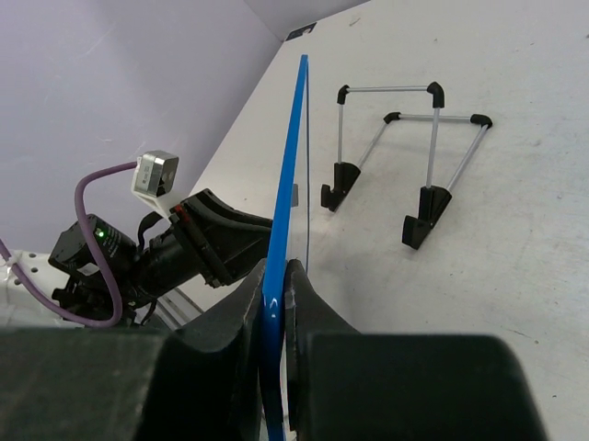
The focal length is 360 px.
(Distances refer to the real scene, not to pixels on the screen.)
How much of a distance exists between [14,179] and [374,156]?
27.24 inches

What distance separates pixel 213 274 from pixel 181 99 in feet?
2.094

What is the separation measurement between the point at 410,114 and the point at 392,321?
0.292 meters

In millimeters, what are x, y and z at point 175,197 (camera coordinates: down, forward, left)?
(-32, 401, 133)

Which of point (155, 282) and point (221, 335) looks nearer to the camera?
point (221, 335)

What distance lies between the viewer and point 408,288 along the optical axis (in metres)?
0.375

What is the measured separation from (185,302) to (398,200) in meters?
0.427

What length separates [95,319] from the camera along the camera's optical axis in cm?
38.5

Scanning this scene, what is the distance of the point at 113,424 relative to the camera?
1.19 inches

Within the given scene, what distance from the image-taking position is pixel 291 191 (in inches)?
5.48

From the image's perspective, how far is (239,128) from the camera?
0.873 m

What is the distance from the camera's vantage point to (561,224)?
0.308 meters

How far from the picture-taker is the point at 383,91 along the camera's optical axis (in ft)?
1.857

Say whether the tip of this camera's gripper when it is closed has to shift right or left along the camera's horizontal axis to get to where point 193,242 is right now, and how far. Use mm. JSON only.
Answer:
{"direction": "left", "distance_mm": 98}

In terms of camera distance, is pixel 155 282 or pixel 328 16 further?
pixel 328 16

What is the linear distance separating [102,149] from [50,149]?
0.319 ft

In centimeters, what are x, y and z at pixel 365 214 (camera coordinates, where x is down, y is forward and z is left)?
(-1.5, 46.5, -9.1)

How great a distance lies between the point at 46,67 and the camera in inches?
27.61

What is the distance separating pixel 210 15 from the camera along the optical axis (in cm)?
87.5

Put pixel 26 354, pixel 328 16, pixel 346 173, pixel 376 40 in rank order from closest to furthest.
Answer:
pixel 26 354
pixel 346 173
pixel 376 40
pixel 328 16

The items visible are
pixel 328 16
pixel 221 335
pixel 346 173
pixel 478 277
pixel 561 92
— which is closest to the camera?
pixel 221 335

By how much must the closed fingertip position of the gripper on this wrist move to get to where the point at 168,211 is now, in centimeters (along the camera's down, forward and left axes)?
(-3.1, 22.4, 12.4)

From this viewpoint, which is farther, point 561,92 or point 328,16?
point 328,16

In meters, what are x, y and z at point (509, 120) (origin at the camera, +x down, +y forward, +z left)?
(-0.115, 0.392, -0.236)

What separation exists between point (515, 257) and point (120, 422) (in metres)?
0.359

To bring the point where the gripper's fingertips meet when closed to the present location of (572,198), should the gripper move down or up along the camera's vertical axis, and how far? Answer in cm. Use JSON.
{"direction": "up", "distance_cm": 4.0}

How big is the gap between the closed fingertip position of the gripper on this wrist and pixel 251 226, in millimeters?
232
